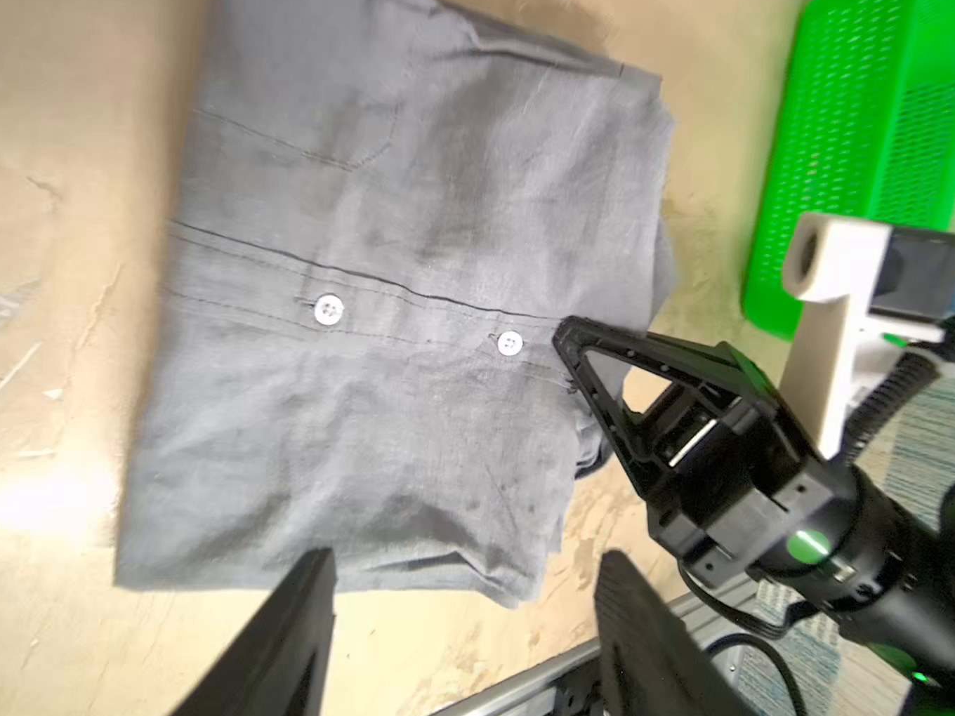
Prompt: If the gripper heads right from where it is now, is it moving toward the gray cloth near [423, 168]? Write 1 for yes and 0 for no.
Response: 0

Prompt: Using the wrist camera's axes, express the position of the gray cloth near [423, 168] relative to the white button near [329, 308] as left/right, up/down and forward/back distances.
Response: right: 3.7cm, up: 5.5cm, forward: 0.9cm

